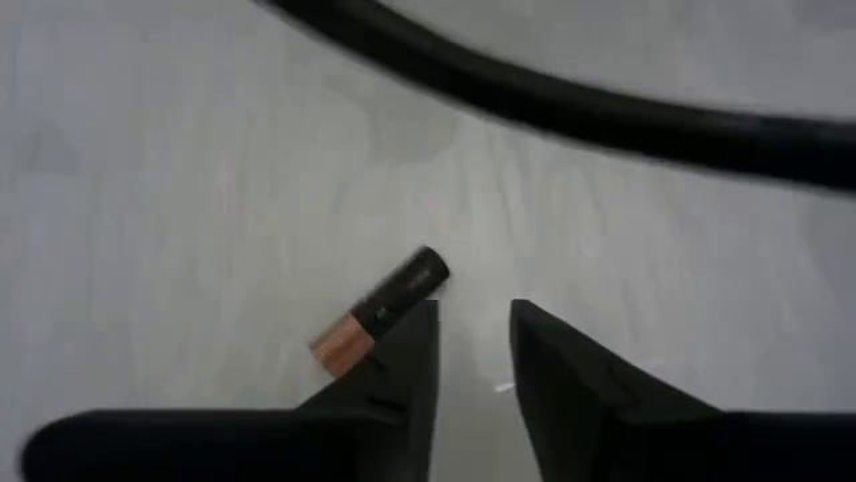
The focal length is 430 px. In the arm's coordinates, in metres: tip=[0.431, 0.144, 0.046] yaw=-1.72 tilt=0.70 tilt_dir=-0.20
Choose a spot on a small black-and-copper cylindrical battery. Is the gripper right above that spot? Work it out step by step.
Small black-and-copper cylindrical battery: at (343, 346)
Going straight down, the gripper lands at: (456, 341)
Gap right in the image ≈ -0.036 m
Gap up in the image ≈ -0.002 m
Image right, in the arm's axes = (cos(yaw), sin(yaw)) = (cos(-1.72), sin(-1.72)) = (-0.149, -0.989)
Image up, in the arm's axes = (-sin(yaw), cos(yaw)) = (0.989, -0.149)
Move = gap right × image right + gap up × image up = -0.036 × (-0.149, -0.989) + (-0.002) × (0.989, -0.149) = (0.003, 0.036) m
New position = tip + move = (0.431, 0.144) + (0.003, 0.036) = (0.434, 0.180) m
Length of the move = √(0.003² + 0.036²) = 0.036 m
Lined up (within 0.02 m)? 0.036 ≥ 0.02, so no
